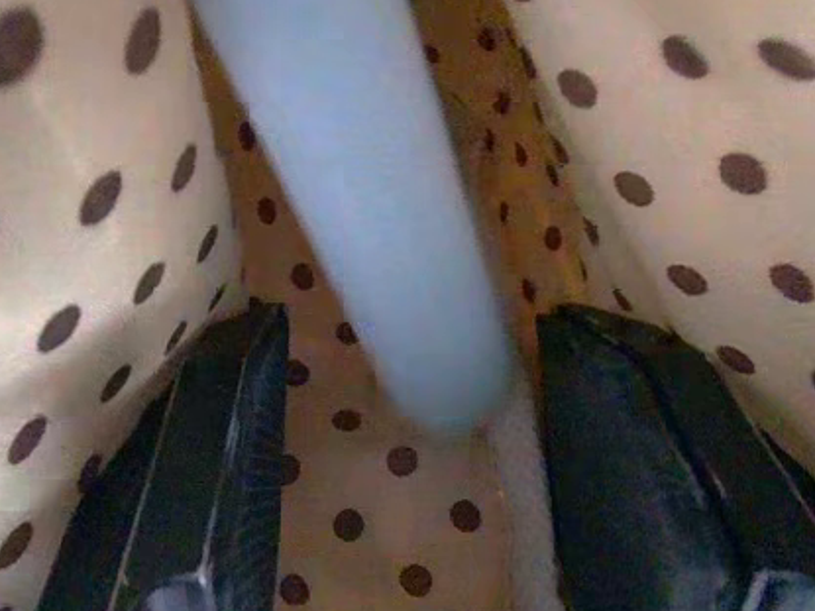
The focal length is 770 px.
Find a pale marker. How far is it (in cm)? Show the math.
Pixel: (323, 83)
Opposite edges: (252, 124), (428, 71)
Size in the image = sqrt((428 - 252)**2 + (124 - 71)**2) = 184 px
Real size ~ 1.7 cm
Distance from the camera = focal length * real size / size in the image = 770 * 1.7 / 184 = 7.1 cm
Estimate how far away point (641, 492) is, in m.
0.065
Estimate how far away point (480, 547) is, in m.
0.097
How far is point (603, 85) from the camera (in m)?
0.069
